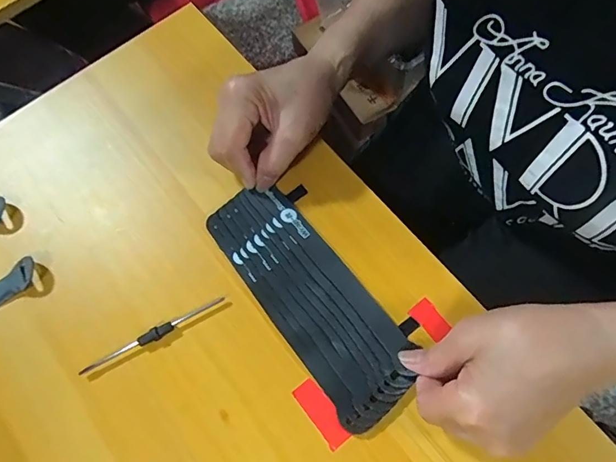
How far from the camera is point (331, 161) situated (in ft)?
1.215

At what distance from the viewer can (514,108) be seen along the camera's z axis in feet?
0.936

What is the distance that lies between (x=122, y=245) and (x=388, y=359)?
0.241m

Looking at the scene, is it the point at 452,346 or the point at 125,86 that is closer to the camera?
the point at 452,346

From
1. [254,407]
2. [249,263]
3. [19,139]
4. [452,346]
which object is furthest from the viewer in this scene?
[19,139]

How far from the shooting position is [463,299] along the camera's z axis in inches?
12.81

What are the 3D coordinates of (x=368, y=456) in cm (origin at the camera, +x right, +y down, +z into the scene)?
(4.2, 15.5, 30.0)

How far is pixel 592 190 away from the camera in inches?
10.43

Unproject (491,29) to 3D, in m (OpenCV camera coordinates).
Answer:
(0.114, -0.124, 0.271)

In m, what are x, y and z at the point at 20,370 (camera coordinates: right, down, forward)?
(-0.225, 0.110, 0.351)

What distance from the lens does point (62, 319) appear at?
0.354 meters

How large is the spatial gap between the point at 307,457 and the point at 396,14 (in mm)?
361

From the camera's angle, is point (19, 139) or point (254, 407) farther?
point (19, 139)

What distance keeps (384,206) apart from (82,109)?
0.290m

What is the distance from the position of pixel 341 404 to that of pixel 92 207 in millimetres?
259

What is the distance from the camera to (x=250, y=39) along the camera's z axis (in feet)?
3.822

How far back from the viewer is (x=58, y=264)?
359 mm

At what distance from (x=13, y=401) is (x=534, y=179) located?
42.6 cm

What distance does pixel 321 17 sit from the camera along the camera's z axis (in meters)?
0.932

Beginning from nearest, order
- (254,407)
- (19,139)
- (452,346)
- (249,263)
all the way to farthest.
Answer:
1. (452,346)
2. (254,407)
3. (249,263)
4. (19,139)

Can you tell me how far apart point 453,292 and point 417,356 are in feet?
0.194

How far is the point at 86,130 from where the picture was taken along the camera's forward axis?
16.19 inches
